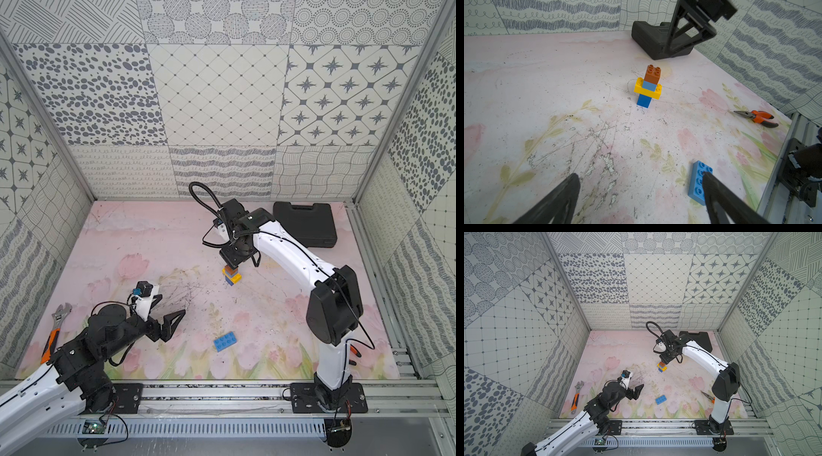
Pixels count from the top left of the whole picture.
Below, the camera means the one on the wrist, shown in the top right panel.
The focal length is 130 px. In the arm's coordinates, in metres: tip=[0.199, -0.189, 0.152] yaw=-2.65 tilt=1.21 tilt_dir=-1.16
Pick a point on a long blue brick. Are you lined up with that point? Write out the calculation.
Long blue brick: pixel (696, 185)
Going straight down, the gripper lands at: (621, 206)
Gap right in the image ~ 0.131 m
Gap up in the image ~ 0.030 m
Image right, in the arm's axes = (cos(yaw), sin(yaw)) = (cos(-2.65), sin(-2.65)) = (-0.882, -0.472)
Image up, in the arm's axes = (-sin(yaw), cos(yaw)) = (0.472, -0.882)
Move = gap right * image right + gap up * image up = 0.131 * (-0.882, -0.472) + 0.030 * (0.472, -0.882) = (-0.101, -0.088) m
Goal = tip + move = (0.199, -0.189) + (-0.101, -0.088) = (0.098, -0.277) m
Length of the move = sqrt((-0.101)**2 + (-0.088)**2) = 0.134 m
Lined up (within 0.02 m)? 0.134 >= 0.02, so no
